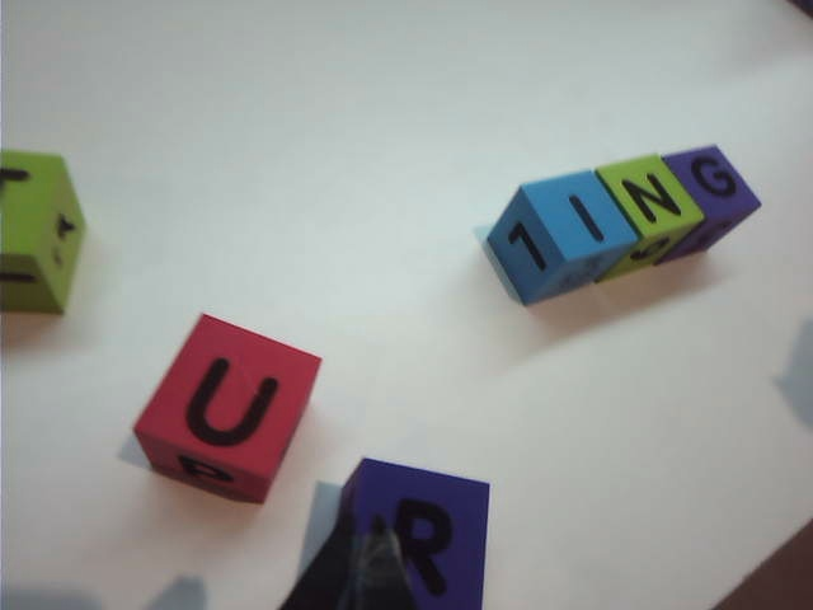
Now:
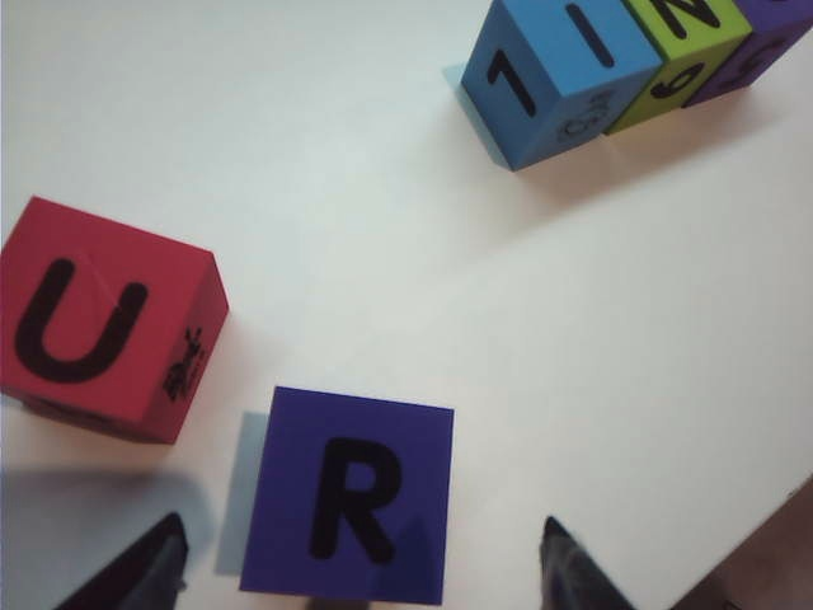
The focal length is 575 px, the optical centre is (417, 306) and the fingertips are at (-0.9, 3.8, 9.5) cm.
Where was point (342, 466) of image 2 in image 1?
[409, 520]
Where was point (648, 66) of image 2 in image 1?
[628, 241]
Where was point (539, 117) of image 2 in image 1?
[547, 272]
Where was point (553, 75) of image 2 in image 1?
[559, 245]
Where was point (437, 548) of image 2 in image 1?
[477, 588]
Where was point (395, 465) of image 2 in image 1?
[447, 522]
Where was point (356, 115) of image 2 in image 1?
[407, 258]
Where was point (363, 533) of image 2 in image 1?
[424, 571]
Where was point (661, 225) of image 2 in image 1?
[640, 355]
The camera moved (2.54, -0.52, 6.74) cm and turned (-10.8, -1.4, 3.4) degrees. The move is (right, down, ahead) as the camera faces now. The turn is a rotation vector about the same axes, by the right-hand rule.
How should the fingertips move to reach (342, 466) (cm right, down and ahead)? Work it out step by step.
In image 1: (409, 520)
Lens distortion: small
Without the rotation = (409, 520) rotated by (10.8, 1.4, -3.4) degrees = (432, 403)
Shift in x = 432 − 342 = 90 px
Pixels from centre = 432 − 417 = 15 px
Depth = (focal length × move right − pixels from centre × move ahead) ÷ shift = (575 × 2.54 − 15 × 6.74) ÷ 90 = (1460.5 − 101.1) ÷ 90 = 1359.4 ÷ 90 = 15.1 cm
Right of the camera = (x − centre x) × depth ÷ focal length = (342 − 417) × 15.1 ÷ 575 = -2.0 cm
Down from the camera = (y − centre y) × depth ÷ focal length = (466 − 306) × 15.1 ÷ 575 = 4.2 cm
Offset = (right, down, depth) − fingertips = (-2.0, 4.2, 15.1) − (-0.9, 3.8, 9.5) = (-1.1, 0.4, 5.6) cm
If I closed now, would that point be between the fingertips? no
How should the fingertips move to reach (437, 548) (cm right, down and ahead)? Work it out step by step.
In image 1: (477, 588)
Lens distortion: small
Without the rotation = (477, 588) rotated by (10.8, 1.4, -3.4) degrees = (499, 460)
Shift in y = 460 − 548 = -88 px
Pixels from centre = 460 − 306 = 154 px
Depth = (focal length × move down − pixels from centre × move ahead) ÷ shift = (575 × (-0.52) − 154 × 6.74) ÷ (-88) = (-299 − 1037.96) ÷ (-88) = -1336.96 ÷ (-88) = 15.2 cm
Right of the camera = (x − centre x) × depth ÷ focal length = (437 − 417) × 15.2 ÷ 575 = 0.5 cm
Down from the camera = (y − centre y) × depth ÷ focal length = (548 − 306) × 15.2 ÷ 575 = 6.4 cm
Offset = (right, down, depth) − fingertips = (0.5, 6.4, 15.2) − (-0.9, 3.8, 9.5) = (1.4, 2.6, 5.7) cm
If I closed now, would that point be between the fingertips? no
